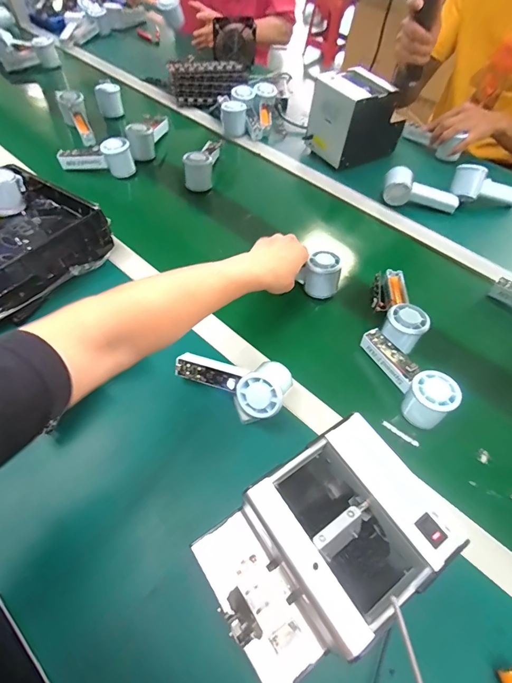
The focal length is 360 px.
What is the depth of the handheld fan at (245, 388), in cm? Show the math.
Opposite edges: (175, 374), (292, 385)
Real size ≈ 15.3 cm
Apparent size = √((292 - 175)² + (385 - 374)²) = 118 px
Depth = focal length · real size / apparent size = 360 · 15.3 / 118 = 46.7 cm
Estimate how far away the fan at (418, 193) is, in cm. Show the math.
Opposite edges: (382, 189), (459, 198)
Real size ≈ 15.9 cm
Apparent size = √((459 - 382)² + (198 - 189)²) = 78 px
Depth = focal length · real size / apparent size = 360 · 15.9 / 78 = 73.4 cm
